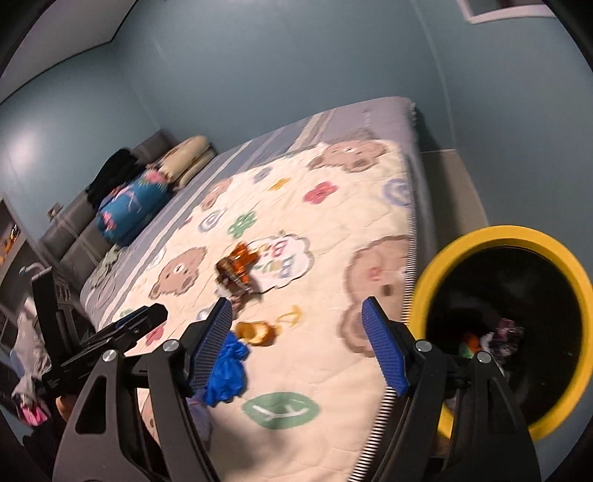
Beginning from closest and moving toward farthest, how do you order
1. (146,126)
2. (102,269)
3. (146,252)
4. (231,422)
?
(231,422)
(146,252)
(102,269)
(146,126)

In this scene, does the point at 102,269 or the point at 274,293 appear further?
the point at 102,269

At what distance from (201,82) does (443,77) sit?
1.940m

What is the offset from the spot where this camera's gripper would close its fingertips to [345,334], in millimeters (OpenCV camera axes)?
(57, 79, 129)

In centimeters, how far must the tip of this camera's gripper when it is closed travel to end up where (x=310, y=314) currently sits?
19.1

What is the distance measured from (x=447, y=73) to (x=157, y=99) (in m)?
2.650

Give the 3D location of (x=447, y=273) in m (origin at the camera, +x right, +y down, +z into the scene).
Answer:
(0.182, 0.040, 0.233)

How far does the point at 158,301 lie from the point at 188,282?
12.5 centimetres

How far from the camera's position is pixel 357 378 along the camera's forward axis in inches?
8.31

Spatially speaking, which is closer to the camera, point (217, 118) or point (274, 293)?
point (274, 293)

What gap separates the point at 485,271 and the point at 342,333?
222mm

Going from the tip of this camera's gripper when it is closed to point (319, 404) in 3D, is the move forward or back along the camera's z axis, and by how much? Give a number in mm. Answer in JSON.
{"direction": "forward", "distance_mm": 74}

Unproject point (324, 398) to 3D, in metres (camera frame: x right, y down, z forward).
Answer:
(0.029, 0.175, 0.207)

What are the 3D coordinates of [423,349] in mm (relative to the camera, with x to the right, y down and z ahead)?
(51, 44, 75)

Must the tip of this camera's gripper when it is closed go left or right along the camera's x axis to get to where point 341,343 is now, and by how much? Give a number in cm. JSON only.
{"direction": "right", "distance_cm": 5.1}

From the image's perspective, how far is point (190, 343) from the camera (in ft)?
0.263

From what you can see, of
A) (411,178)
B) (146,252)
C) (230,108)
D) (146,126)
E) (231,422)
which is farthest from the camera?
(146,126)

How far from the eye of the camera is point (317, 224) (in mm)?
451

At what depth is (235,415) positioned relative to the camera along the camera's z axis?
0.226 metres

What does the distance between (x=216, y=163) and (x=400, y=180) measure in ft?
5.502

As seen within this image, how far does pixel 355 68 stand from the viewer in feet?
3.844

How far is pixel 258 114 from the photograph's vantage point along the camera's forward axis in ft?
5.505

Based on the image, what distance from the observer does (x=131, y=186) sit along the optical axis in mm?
1328

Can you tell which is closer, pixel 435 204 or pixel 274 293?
pixel 274 293

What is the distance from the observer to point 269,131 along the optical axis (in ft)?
5.827

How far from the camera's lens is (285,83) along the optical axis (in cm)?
141.4

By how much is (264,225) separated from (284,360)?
0.347 metres
